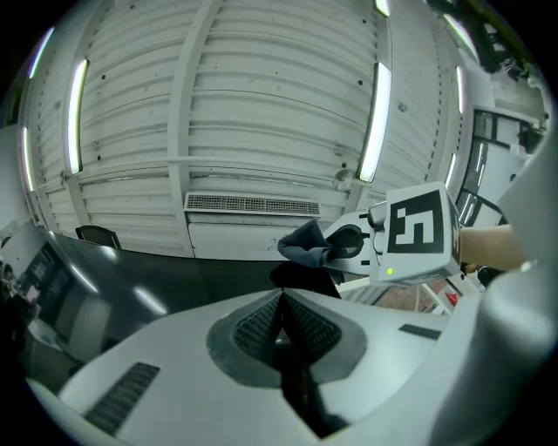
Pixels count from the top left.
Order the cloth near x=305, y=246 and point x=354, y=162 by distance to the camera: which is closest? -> the cloth near x=305, y=246
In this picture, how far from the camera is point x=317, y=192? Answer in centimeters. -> 144.0 centimeters
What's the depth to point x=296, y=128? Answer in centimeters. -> 107.7 centimeters
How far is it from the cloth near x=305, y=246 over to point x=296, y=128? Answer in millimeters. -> 1288 millimeters
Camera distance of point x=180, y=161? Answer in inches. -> 34.4 inches
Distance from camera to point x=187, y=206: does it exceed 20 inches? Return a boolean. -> true
